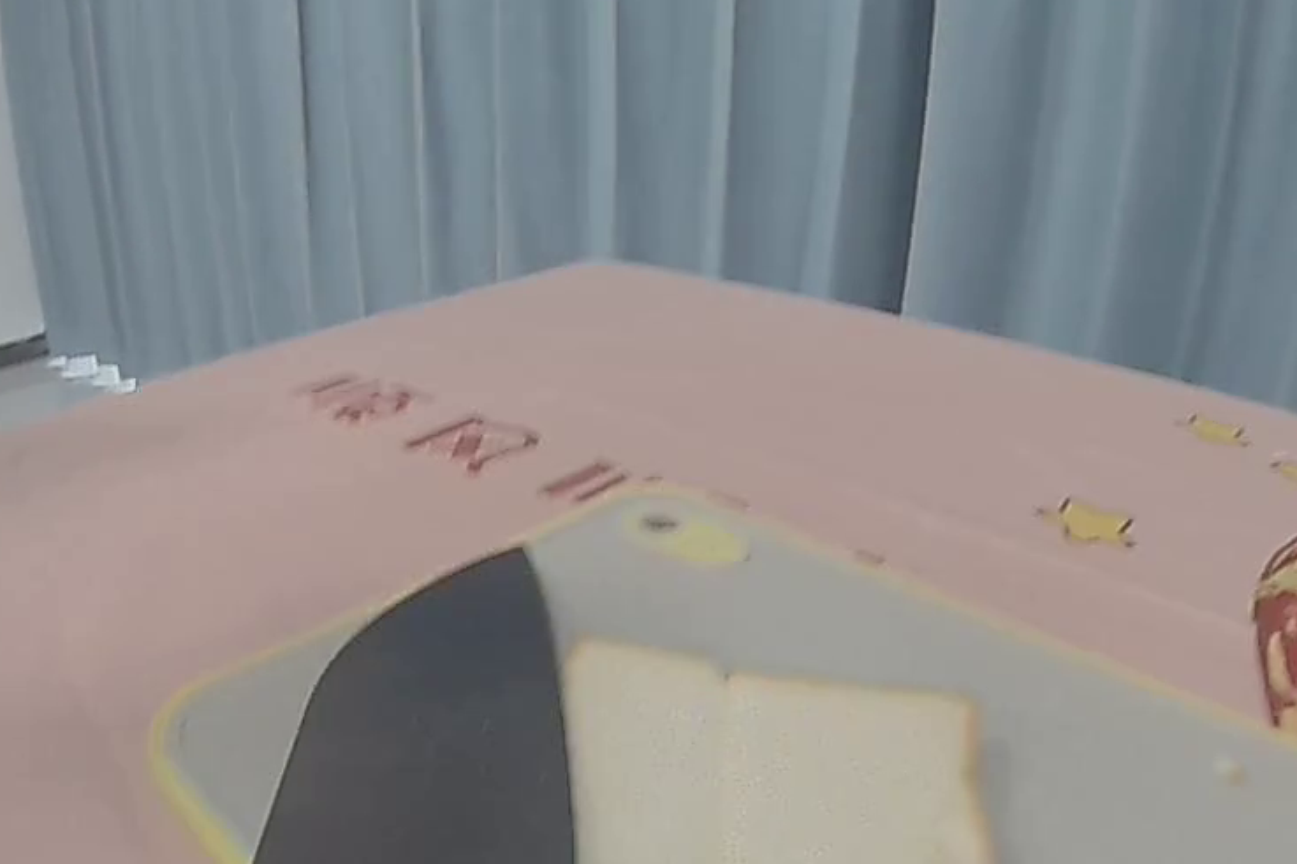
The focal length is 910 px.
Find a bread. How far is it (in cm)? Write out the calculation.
Pixel: (752, 810)
Edge pixels: (574, 789), (991, 855)
Apparent size = √((991 - 574)² + (855 - 789)²) = 422 px
Real size ≈ 8.3 cm
Depth = focal length · real size / apparent size = 910 · 8.3 / 422 = 17.9 cm
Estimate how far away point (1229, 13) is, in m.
0.753
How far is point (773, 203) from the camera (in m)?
1.126
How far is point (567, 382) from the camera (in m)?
0.445
